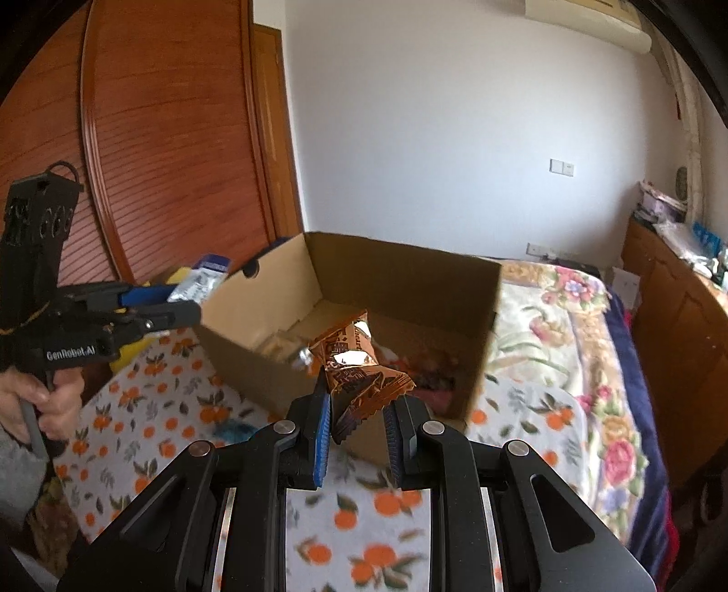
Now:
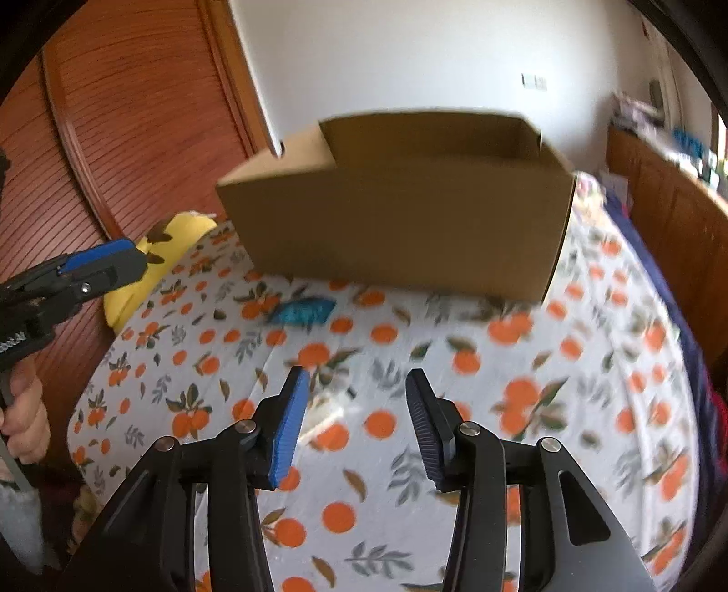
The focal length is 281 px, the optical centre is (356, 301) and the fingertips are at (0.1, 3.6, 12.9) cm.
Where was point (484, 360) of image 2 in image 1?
[358, 522]
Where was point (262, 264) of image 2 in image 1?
[223, 377]
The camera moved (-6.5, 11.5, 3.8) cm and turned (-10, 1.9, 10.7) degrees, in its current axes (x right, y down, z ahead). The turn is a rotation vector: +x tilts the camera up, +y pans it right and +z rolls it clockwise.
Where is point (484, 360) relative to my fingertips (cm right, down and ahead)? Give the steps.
In image 1: (358, 522)
Lens distortion: noticeable, but triangulation still works here
Without the rotation = (358, 522) rotated by (10, -1.9, -10.7) degrees = (381, 449)
Disparity in x = 381 - 484 = -103 px
Pixels from centre = 381 - 356 = 25 px
Depth = (focal length * move right - pixels from centre * move ahead) / disparity = (281 * (-6.5) - 25 * 3.8) / (-103) = (-1826.5 - 95) / (-103) = -1921.5 / (-103) = 18.7 cm
Right of the camera ≈ 9.3 cm
Down from the camera ≈ 4.3 cm
Offset = (right, down, depth) - fingertips = (9.3, 4.3, 18.7) - (0.1, 3.6, 12.9) = (9.2, 0.7, 5.8) cm
Between the fingers? no
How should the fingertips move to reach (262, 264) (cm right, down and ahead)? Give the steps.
In image 1: (223, 377)
Lens distortion: too large to triangulate
Depth ≈ 30.2 cm
Right of the camera ≈ -10.6 cm
Down from the camera ≈ -4.1 cm
Offset = (right, down, depth) - fingertips = (-10.6, -4.1, 30.2) - (0.1, 3.6, 12.9) = (-10.7, -7.7, 17.3) cm
Between the fingers? no
